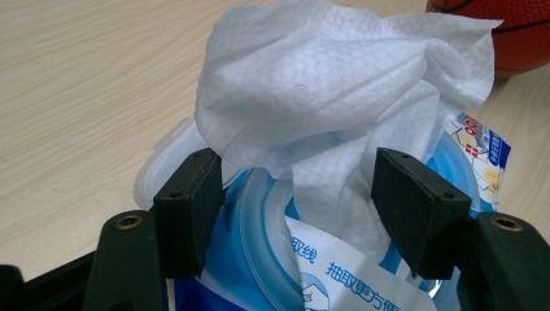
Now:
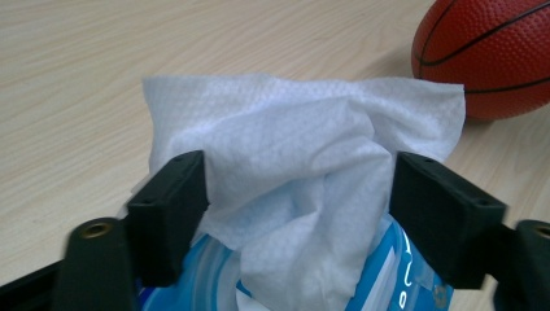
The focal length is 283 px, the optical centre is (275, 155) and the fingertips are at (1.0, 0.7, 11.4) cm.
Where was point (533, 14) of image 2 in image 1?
out of view
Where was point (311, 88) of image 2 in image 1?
[348, 18]
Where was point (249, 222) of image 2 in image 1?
[291, 153]
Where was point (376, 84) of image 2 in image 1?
[407, 20]
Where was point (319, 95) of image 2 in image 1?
[355, 28]
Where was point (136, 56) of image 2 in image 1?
[145, 35]
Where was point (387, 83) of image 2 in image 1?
[418, 19]
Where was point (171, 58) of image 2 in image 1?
[180, 36]
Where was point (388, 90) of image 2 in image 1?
[418, 27]
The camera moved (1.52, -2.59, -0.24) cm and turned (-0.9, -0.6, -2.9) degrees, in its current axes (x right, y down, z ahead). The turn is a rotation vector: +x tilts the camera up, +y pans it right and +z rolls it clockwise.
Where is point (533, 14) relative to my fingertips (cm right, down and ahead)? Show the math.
In image 1: out of view, so can't triangulate
Depth by eye ≈ 18.7 cm
Right of the camera ≈ 17.2 cm
Down from the camera ≈ -9.4 cm
From the fingertips = (right, down, depth) − fingertips = (17.2, -9.4, 18.7) − (1.0, 0.7, 11.4) = (16.2, -10.1, 7.3) cm
If I closed now, would that point be between the fingertips? no
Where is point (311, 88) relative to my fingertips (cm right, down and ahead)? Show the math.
In image 1: (348, 18)
Lens distortion: small
With the camera's turn undone = (348, 18) rotated by (0.9, 0.6, 2.9) degrees = (359, 16)
Parallax in y = 16 − 88 = -72 px
Pixels from centre = 16 − 155 = -139 px
Depth = (focal length × move down − pixels from centre × move ahead) / parallax = (283 × (-2.59) − (-139) × (-0.24)) / (-72) = (-732.97 − 33.36) / (-72) = -766.33 / (-72) = 10.6 cm
Right of the camera = (x − centre x) × depth / focal length = (311 − 275) × 10.6 / 283 = 1.3 cm
Down from the camera = (y − centre y) × depth / focal length = (88 − 155) × 10.6 / 283 = -2.5 cm
From the fingertips = (right, down, depth) − fingertips = (1.3, -2.5, 10.6) − (1.0, 0.7, 11.4) = (0.3, -3.2, -0.8) cm
If I closed now, would that point be between the fingertips? no
